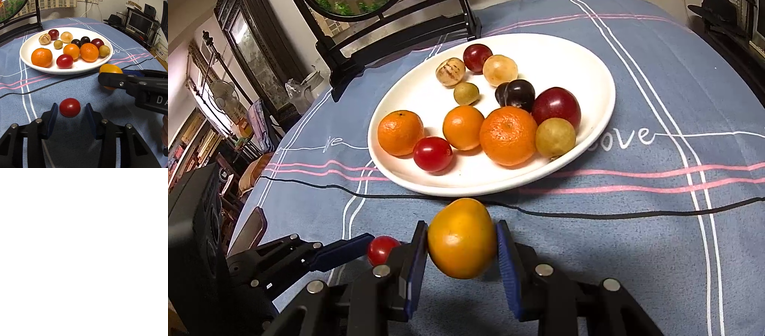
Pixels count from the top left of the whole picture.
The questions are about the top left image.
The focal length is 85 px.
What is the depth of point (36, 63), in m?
0.147
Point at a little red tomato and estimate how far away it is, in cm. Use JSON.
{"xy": [69, 107], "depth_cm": 10.8}
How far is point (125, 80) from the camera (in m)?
0.075
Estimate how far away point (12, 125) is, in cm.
6.3
